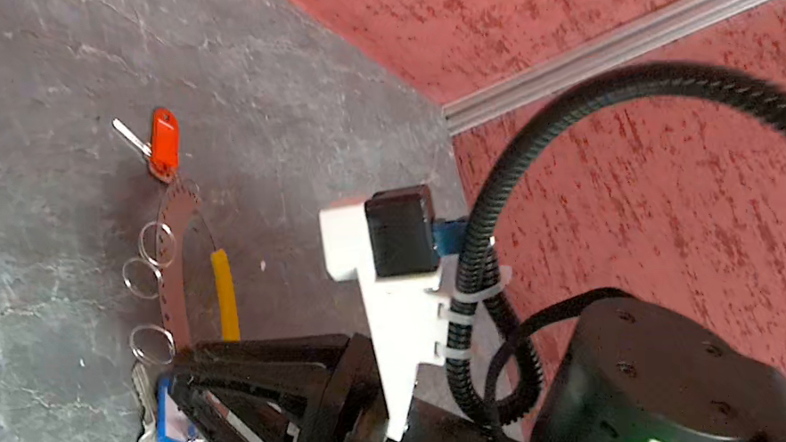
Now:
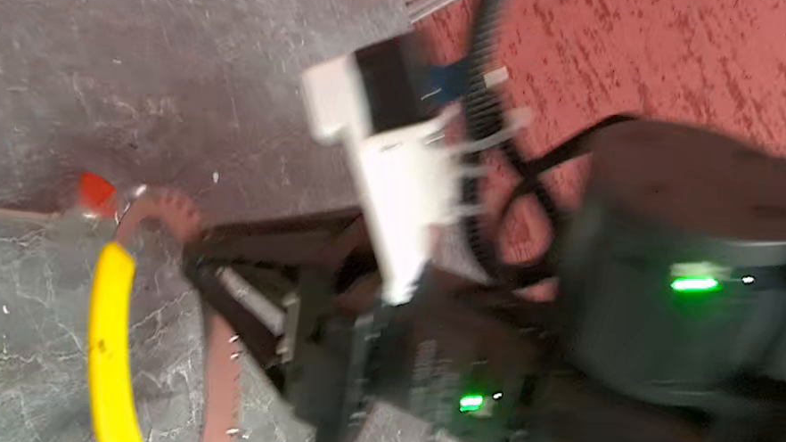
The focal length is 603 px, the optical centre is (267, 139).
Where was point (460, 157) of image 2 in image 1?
moved
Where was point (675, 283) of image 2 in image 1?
moved
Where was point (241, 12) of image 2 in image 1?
[295, 117]
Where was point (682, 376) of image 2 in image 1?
moved
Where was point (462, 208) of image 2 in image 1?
moved
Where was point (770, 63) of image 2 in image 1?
out of view
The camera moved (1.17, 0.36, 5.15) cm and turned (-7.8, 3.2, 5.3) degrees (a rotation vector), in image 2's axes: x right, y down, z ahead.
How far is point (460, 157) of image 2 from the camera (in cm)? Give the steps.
Same point in image 1: it moved, so can't triangulate
Depth by eye ≈ 22.1 cm
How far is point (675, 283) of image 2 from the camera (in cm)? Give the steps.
Same point in image 1: it moved, so can't triangulate
Depth by eye ≈ 16.1 cm
